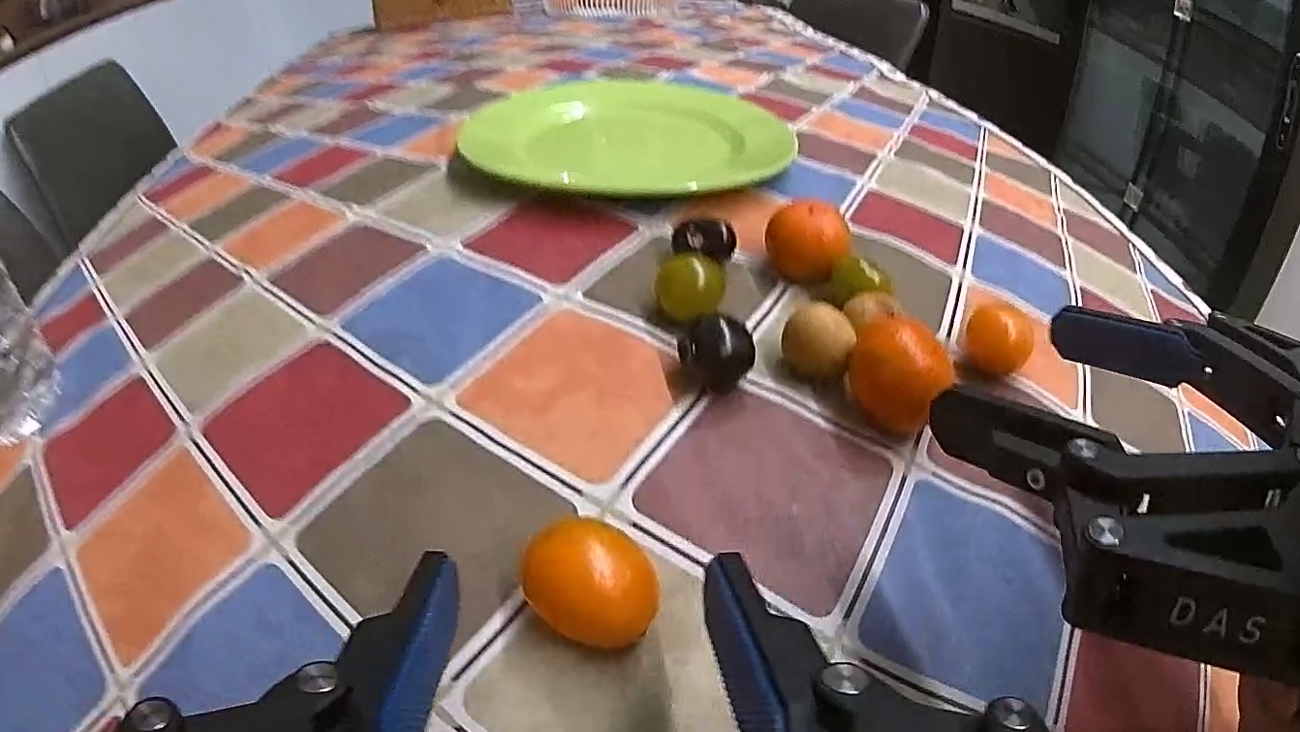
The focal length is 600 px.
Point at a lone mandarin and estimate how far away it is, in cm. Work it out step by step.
Position in the image: (590, 582)
Endpoints: (526, 547), (654, 619)
Span in pixels = √((654 − 526)² + (619 − 547)²) = 147 px
Physical span ≈ 3.5 cm
Depth = focal length × physical span ÷ span in pixels = 600 × 3.5 ÷ 147 = 14.3 cm
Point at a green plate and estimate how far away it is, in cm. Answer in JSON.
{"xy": [724, 175], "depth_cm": 29.9}
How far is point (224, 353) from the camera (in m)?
0.235
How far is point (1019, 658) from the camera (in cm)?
12.8
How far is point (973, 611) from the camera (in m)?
0.141
